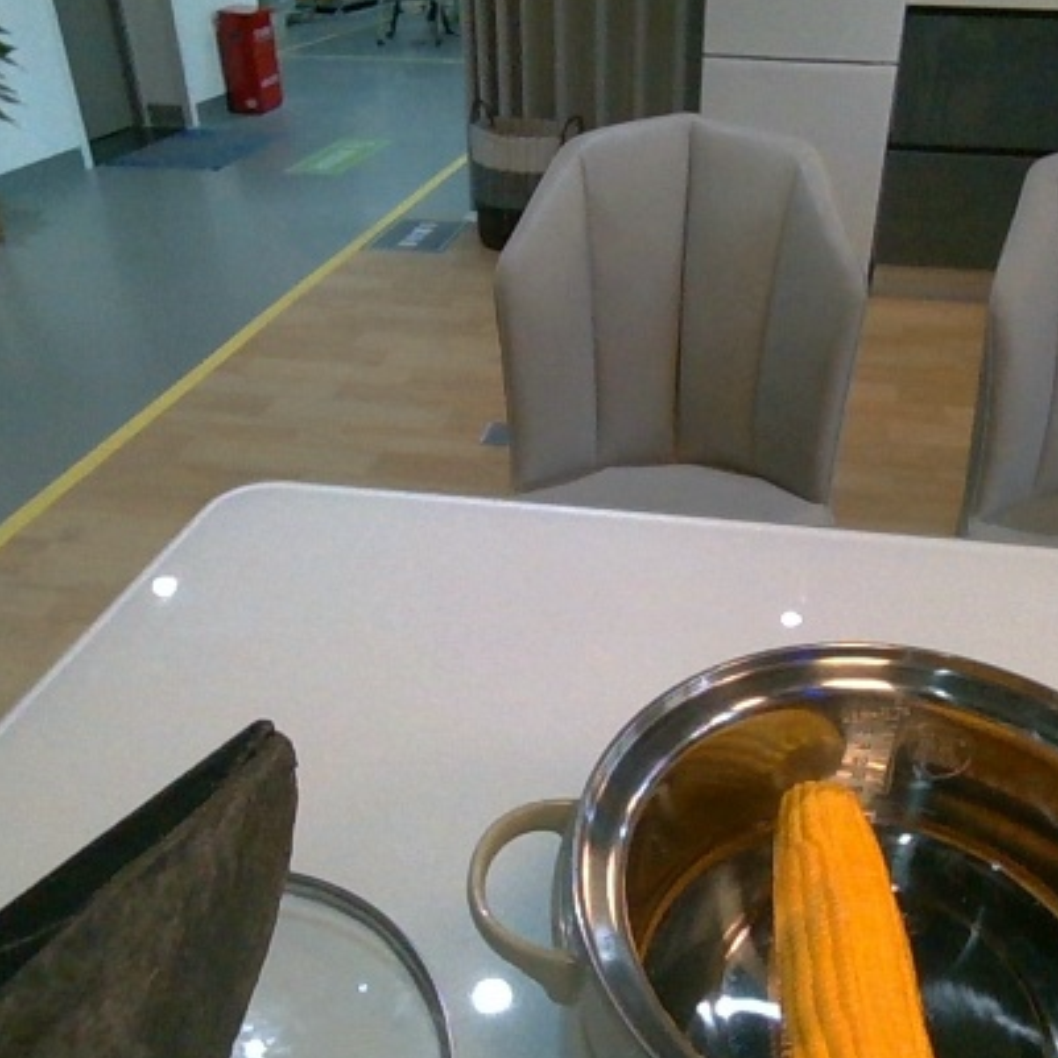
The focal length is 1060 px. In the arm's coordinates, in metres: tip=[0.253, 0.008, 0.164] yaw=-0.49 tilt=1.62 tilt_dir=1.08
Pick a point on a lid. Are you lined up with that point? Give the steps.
Lid: at (352, 1056)
Where the gripper would land, going straight down: below the picture
Error right in the picture ~ -0.116 m
Error up in the picture ~ 0.219 m
Picture right, in the arm's axes = (cos(yaw), sin(yaw)) = (cos(-0.49), sin(-0.49)) = (0.882, -0.471)
Picture up, in the arm's axes = (-sin(yaw), cos(yaw)) = (0.471, 0.882)
Move = error right * picture right + error up * picture up = -0.116 * (0.882, -0.471) + 0.219 * (0.471, 0.882) = (0.001, 0.248) m
Goal = tip + move = (0.253, 0.008) + (0.001, 0.248) = (0.254, 0.256) m
Length of the move = sqrt(0.001**2 + 0.248**2) = 0.248 m
Lined up (within 0.02 m)? 0.248 >= 0.02, so no
